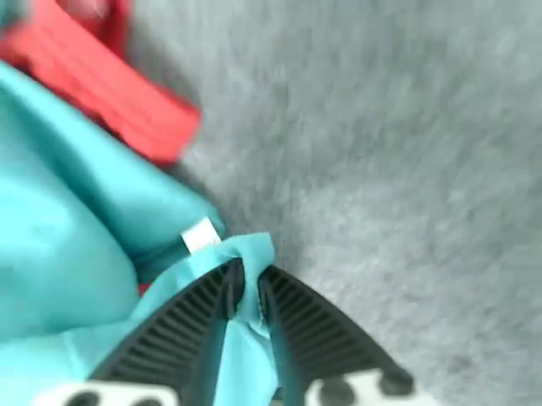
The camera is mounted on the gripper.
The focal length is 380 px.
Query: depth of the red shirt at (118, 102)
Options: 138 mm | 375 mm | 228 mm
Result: 138 mm
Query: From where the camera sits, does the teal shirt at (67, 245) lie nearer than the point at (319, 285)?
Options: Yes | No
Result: Yes
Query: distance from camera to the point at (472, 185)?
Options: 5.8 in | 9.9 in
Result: 5.8 in
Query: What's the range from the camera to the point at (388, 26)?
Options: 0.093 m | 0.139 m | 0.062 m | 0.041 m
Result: 0.139 m
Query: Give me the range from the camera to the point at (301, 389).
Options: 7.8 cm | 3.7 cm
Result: 7.8 cm
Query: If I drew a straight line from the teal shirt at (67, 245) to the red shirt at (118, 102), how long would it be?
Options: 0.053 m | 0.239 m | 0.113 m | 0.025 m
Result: 0.053 m
